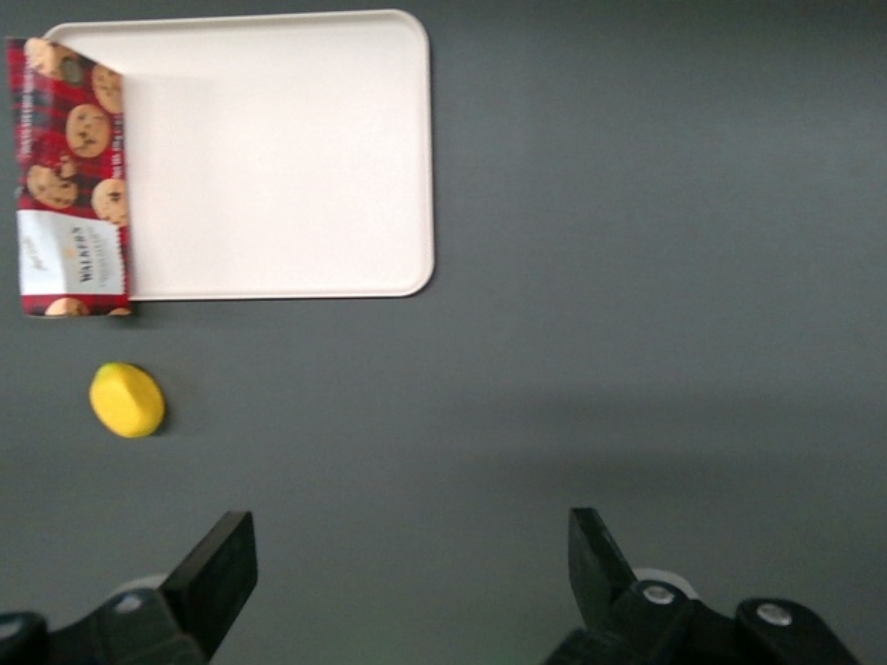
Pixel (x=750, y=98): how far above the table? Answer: Approx. 0.0 inches.
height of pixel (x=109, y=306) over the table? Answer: Approx. 1.5 inches.
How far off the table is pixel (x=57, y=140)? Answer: Approx. 2.8 inches.
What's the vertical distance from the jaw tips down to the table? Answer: Approx. 15.5 inches.
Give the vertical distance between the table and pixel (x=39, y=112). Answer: Approx. 3.4 inches.
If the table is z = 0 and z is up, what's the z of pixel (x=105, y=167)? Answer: Approx. 0.9 inches.
